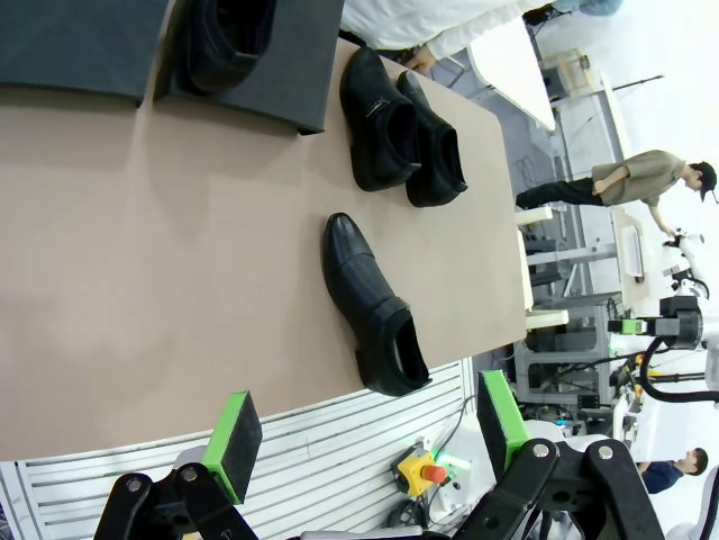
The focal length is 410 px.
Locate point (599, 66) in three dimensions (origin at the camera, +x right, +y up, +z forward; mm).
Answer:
(2561, 2267, 3471)

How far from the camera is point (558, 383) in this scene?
260.8 cm

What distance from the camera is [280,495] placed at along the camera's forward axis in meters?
0.627

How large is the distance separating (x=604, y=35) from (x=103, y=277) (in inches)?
193.76

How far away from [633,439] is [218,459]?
9.617ft

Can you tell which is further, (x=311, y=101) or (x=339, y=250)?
(x=339, y=250)

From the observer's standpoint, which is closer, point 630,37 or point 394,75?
point 394,75

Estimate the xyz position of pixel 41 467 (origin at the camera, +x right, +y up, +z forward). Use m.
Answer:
(-0.434, -0.257, 0.380)

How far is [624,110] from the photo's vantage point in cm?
337.5

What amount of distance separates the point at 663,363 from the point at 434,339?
317.9cm

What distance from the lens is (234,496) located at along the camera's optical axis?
0.350ft

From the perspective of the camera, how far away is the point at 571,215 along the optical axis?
4.112 m

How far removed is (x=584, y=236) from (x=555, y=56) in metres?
2.069

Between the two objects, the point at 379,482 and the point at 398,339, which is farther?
the point at 379,482

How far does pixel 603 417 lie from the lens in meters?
2.230

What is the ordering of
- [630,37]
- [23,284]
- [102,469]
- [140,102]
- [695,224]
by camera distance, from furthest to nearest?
1. [630,37]
2. [695,224]
3. [102,469]
4. [140,102]
5. [23,284]

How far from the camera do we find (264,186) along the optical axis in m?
0.518

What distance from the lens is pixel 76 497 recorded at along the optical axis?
0.405 metres

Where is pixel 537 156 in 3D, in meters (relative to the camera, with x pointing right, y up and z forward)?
(1.866, 1.276, 3.951)

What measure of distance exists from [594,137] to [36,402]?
15.626 ft

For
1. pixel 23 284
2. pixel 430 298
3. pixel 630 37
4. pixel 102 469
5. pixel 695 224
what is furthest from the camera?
pixel 630 37

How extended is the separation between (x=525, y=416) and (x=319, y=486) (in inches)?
99.37

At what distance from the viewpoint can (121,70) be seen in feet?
1.075
